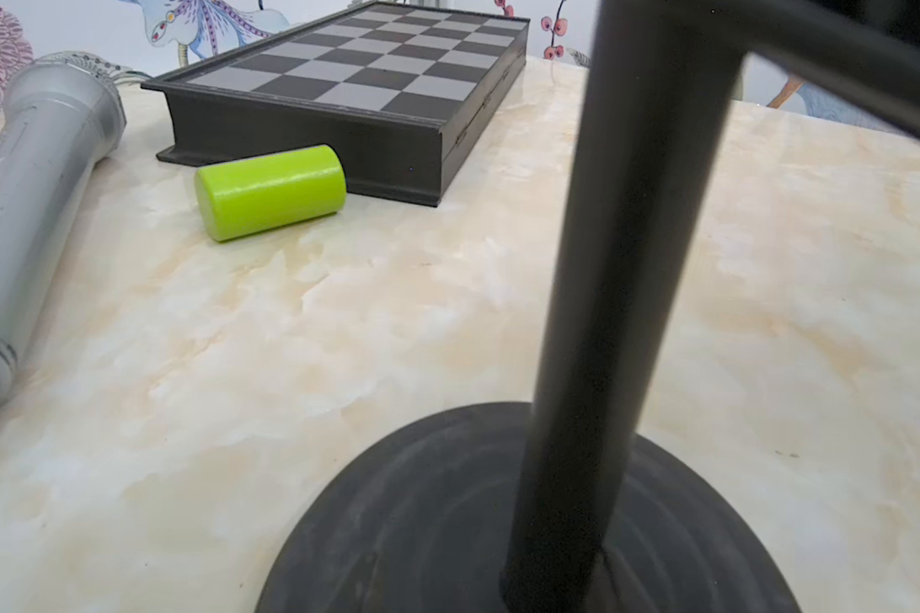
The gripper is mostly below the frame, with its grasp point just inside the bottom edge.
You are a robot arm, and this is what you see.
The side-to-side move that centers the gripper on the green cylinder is 3.5 inches to the left.
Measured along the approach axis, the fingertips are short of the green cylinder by 6.5 inches.
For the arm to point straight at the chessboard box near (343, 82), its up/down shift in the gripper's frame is 1.2 inches up.
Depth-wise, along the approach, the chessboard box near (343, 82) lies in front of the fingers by 10.3 inches.
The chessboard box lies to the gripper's left.
